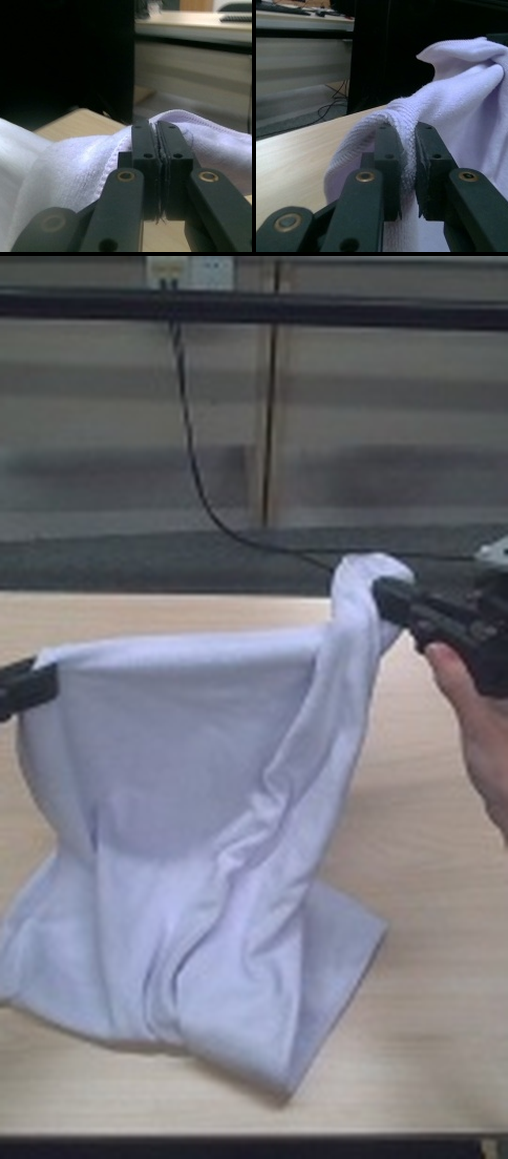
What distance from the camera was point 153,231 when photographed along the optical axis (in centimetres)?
35.9

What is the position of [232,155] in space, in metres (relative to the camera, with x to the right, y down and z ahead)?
(0.064, 0.018, 0.134)

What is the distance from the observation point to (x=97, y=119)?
67.6cm

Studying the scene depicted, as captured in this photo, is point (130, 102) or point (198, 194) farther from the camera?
point (130, 102)

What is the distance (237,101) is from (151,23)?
722 millimetres

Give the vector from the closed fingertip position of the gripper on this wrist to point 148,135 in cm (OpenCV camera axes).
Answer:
(-0.3, -0.2, -1.8)

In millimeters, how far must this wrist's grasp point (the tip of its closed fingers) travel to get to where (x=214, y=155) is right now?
45

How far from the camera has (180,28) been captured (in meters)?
1.259

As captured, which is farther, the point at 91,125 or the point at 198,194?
the point at 91,125

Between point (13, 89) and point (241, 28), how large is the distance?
1.053 meters

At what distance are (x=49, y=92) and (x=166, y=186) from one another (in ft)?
3.208

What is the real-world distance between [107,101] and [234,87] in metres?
0.792

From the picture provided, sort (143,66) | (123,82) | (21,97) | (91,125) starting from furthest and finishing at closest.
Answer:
(143,66)
(123,82)
(21,97)
(91,125)

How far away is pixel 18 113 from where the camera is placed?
0.916 metres

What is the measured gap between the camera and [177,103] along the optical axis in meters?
1.963

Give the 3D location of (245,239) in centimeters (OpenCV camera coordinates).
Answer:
(2.5, 2.4, 4.7)

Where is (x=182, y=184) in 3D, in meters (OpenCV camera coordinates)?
(0.019, 0.020, 0.078)

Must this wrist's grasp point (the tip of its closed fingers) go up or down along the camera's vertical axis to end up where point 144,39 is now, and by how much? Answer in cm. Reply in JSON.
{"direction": "up", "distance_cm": 52.7}

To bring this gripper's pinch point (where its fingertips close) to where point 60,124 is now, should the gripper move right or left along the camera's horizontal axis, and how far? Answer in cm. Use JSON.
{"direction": "left", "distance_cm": 20.2}

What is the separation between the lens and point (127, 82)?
1.412 meters

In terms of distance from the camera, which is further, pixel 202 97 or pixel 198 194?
pixel 202 97

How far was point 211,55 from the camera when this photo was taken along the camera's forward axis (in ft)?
4.576

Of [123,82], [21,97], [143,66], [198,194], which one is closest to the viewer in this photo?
[198,194]

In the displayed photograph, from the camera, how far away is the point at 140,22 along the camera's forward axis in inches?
54.67

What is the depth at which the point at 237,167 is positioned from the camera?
13.4 cm

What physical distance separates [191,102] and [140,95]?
1.744ft

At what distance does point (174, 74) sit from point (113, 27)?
0.659m
